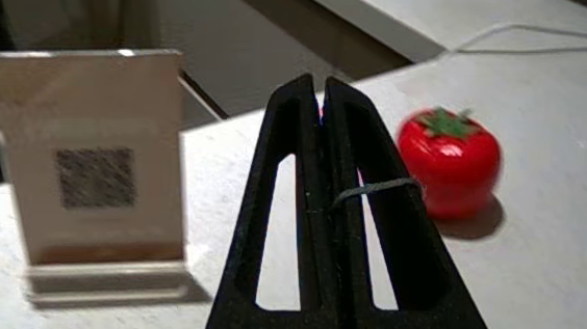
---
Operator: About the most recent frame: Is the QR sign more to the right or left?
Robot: Left
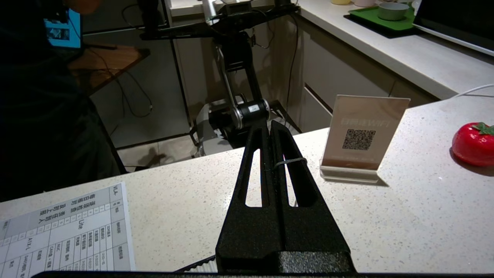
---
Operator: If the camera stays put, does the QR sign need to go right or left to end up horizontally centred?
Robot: Left
